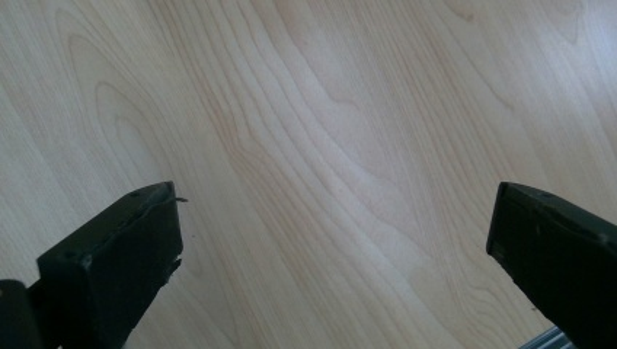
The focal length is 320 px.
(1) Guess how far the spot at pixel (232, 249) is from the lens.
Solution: Around 7.5 in.
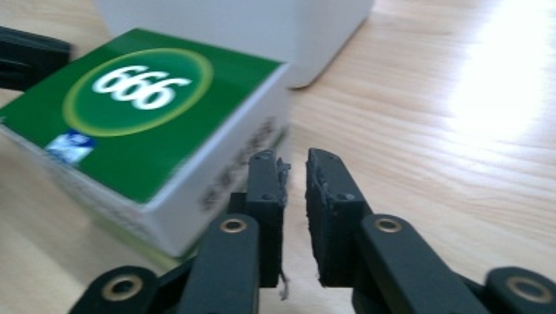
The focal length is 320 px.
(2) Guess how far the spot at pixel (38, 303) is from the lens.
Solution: Around 5.5 in.
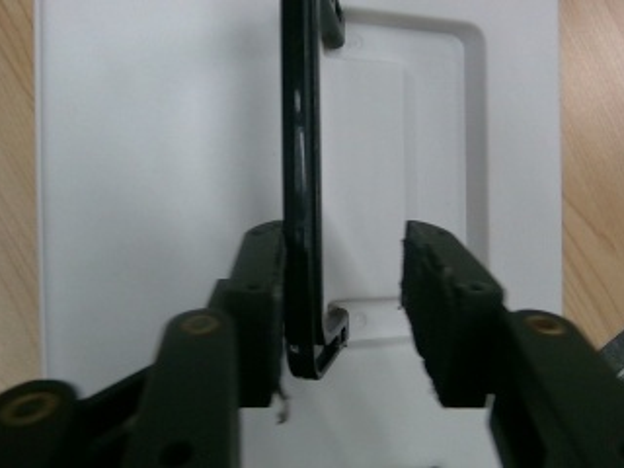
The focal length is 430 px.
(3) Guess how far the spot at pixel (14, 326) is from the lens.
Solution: Around 5.5 in.
